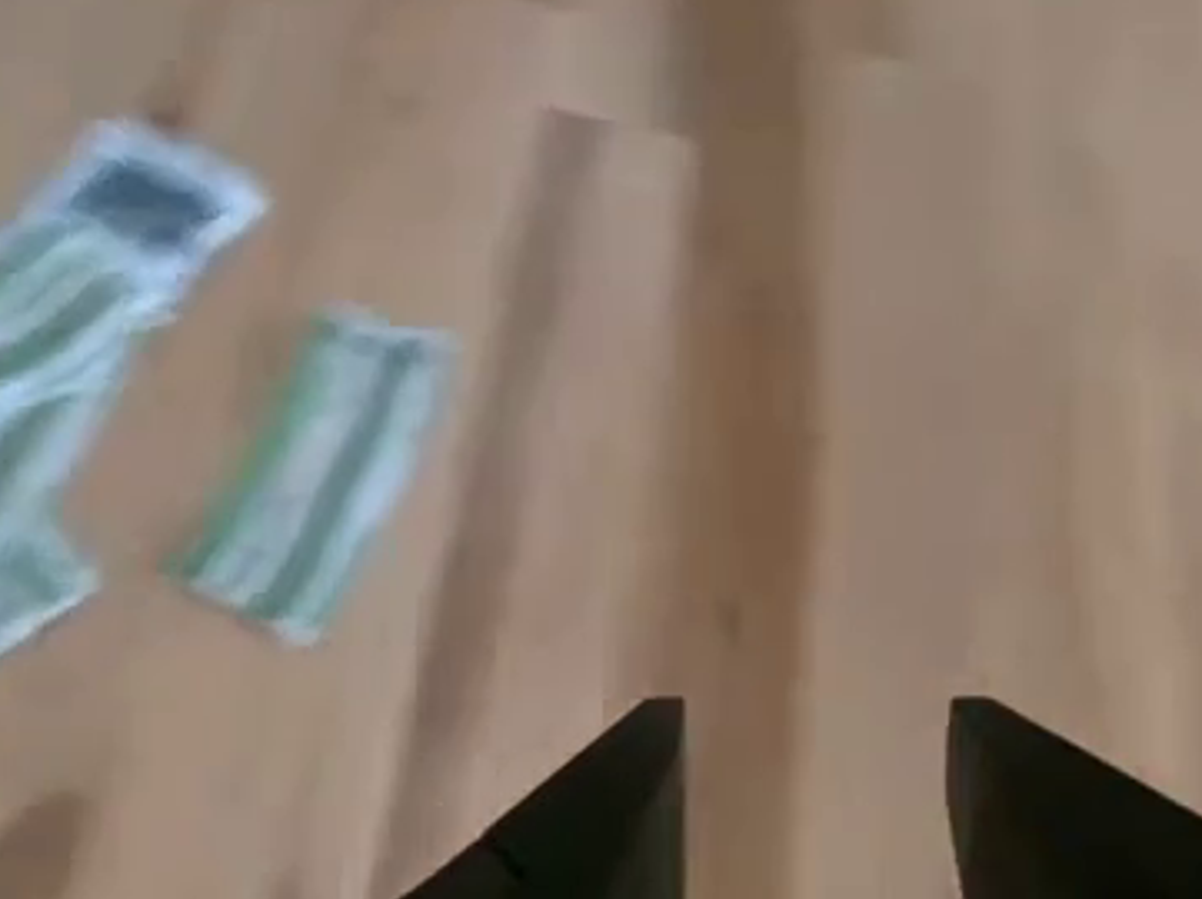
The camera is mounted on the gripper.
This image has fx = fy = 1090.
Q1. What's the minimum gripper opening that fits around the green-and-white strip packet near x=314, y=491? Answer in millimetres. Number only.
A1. 35

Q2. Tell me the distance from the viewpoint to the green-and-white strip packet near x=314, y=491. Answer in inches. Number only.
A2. 10

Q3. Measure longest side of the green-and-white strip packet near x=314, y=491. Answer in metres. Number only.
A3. 0.08

